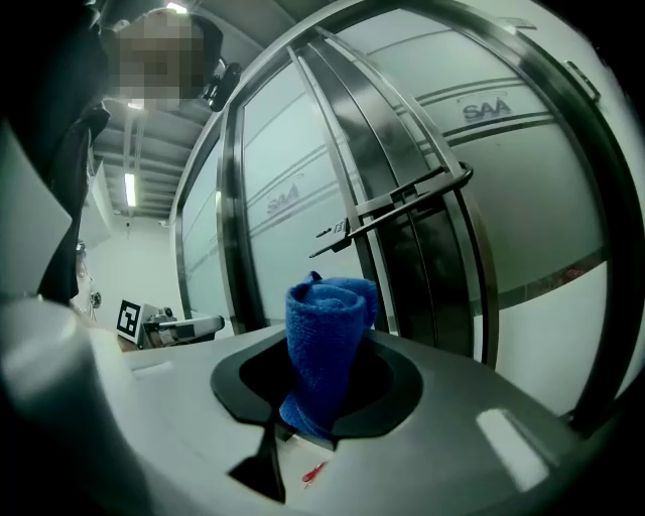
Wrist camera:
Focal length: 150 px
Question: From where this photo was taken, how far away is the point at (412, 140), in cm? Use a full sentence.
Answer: The camera sees the point at (412, 140) at a depth of 29.1 cm.

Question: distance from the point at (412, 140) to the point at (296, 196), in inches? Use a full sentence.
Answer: The Euclidean distance from the point at (412, 140) to the point at (296, 196) measures 15.1 in.

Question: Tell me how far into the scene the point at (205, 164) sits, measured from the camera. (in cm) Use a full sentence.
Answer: Relative to the camera, the point at (205, 164) sits at a depth of 114.1 cm.

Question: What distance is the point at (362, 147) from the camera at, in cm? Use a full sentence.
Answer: In this image, the depth of the point at (362, 147) is roughly 35.8 cm.

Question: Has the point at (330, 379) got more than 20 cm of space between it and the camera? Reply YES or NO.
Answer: NO

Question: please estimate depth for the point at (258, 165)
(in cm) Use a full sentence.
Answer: From where the picture was taken, the point at (258, 165) is about 61.5 cm away.

